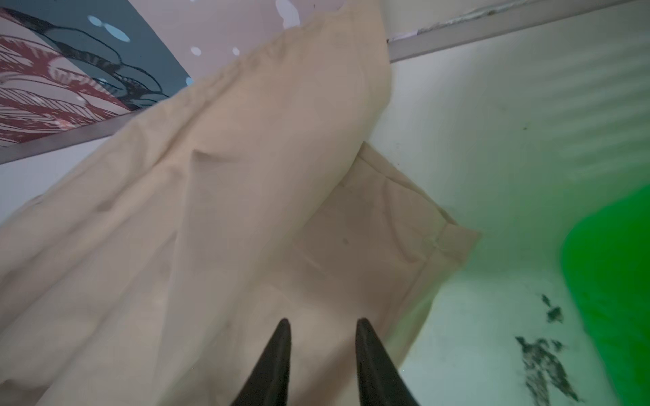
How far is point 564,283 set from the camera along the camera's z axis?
0.439 feet

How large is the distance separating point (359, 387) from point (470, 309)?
0.094 m

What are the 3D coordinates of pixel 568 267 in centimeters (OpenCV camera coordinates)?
(14.4, 3.7, 13.4)

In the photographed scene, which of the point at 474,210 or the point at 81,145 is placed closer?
the point at 474,210

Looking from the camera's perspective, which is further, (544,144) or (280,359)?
(544,144)

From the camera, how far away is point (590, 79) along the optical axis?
0.528ft

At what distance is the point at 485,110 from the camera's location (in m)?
0.169

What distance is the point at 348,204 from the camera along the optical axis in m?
0.167

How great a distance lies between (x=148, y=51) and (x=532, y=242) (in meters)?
0.332

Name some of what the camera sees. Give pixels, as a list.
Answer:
- beige shorts (246,211)

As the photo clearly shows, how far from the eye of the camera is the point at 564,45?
0.171m

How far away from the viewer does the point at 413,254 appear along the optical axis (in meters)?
0.151

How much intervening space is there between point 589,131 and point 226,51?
290 millimetres

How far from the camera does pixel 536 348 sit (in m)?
0.129

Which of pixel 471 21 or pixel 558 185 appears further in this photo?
pixel 471 21

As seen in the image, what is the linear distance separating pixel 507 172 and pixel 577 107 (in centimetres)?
6.6

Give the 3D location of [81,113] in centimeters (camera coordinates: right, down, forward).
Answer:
(-27.0, -9.0, 25.4)

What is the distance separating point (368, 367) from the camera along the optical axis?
0.069 meters
